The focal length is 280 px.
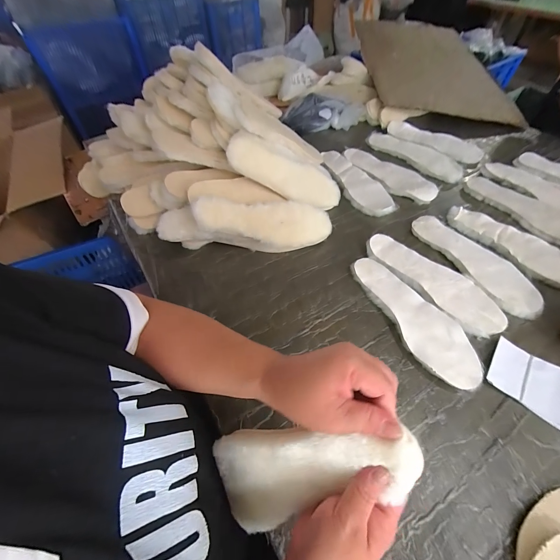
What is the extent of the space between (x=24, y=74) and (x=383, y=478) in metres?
2.538

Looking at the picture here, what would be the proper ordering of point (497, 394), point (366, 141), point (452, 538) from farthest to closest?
point (366, 141) > point (497, 394) > point (452, 538)

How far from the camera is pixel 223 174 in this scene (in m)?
0.590

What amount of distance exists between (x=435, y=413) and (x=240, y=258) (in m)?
0.425

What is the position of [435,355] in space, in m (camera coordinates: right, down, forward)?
(0.244, 0.118, 0.439)

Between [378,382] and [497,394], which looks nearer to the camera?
[378,382]

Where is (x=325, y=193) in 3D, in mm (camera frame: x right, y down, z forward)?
(103, -195, 630)

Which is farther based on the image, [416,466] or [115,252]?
[115,252]

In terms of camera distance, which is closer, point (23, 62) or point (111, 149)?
point (111, 149)

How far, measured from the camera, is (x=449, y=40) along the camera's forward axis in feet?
3.798

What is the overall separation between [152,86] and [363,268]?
573 millimetres

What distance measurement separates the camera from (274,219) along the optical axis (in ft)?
1.819

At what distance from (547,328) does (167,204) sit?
2.439ft

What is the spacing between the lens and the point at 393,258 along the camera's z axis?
1.845 feet

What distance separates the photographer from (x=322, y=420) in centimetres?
22.5

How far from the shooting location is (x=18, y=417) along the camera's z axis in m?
0.167

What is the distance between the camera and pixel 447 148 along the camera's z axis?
0.792 meters

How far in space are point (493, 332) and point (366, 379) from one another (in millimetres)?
370

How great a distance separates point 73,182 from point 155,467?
2.836 feet

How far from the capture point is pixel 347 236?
62.7 cm

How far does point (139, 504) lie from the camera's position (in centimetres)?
20.6

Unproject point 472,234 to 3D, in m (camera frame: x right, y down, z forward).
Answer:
(0.414, -0.098, 0.602)

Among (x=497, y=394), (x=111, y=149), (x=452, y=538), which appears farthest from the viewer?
(x=111, y=149)
